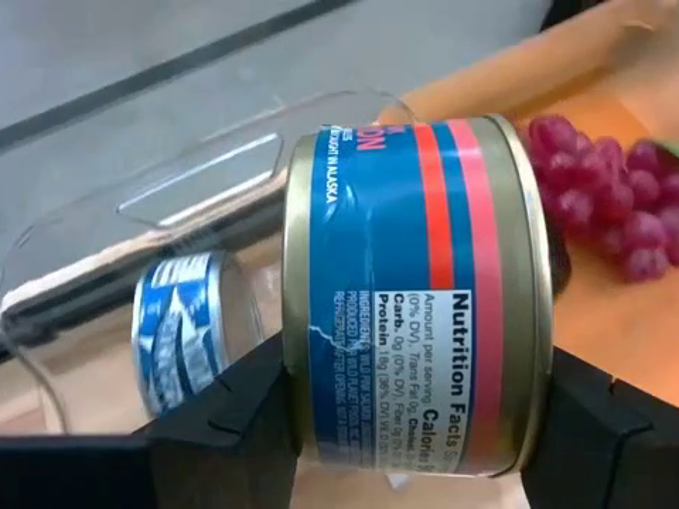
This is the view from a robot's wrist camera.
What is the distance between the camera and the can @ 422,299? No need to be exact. 0.07 meters
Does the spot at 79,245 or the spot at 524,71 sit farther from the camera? the spot at 79,245
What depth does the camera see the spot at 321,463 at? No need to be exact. 0.09 meters
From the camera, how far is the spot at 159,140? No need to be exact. 0.36 meters
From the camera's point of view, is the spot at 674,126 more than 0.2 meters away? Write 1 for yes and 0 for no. 1
